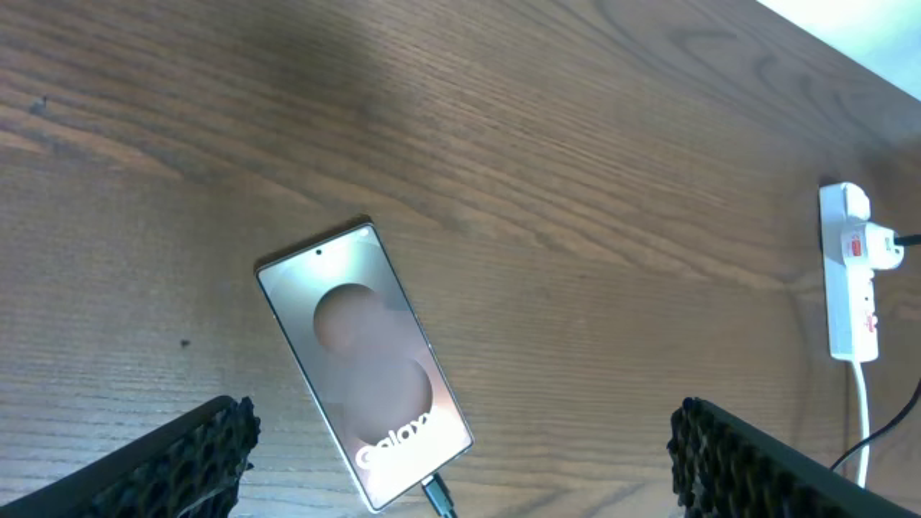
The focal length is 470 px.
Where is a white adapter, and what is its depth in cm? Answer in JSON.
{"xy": [861, 251], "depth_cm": 50.7}
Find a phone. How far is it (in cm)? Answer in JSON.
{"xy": [379, 387], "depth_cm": 29.3}
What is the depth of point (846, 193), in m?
0.541
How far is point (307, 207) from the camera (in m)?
0.293
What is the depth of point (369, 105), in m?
0.320
